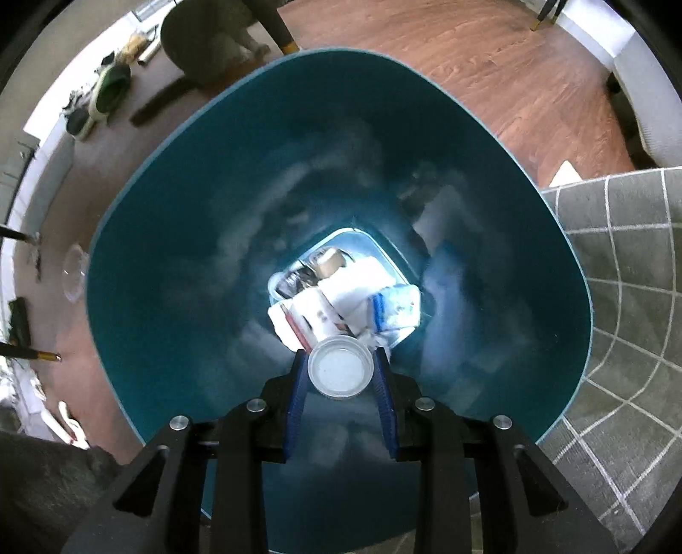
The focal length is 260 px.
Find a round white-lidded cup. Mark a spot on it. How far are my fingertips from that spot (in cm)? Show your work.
Where the fingertips would meet: at (342, 359), depth: about 12.9 cm
Round white-lidded cup: at (339, 362), depth: about 12.2 cm
Ahead = object depth - fingertip depth = 12.2 - 12.9 = -0.7 cm
Right of the fingertips: about -0.1 cm
Down from the fingertips: about -0.1 cm
Distance = sqrt(ahead^2 + right^2 + down^2) = sqrt((-0.7)^2 + (-0.1)^2 + (-0.1)^2) = 0.7 cm
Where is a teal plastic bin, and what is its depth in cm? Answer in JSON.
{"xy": [323, 143], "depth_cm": 17.1}
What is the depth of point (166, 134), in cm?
41.9
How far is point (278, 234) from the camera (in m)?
0.29
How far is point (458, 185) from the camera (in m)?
0.13
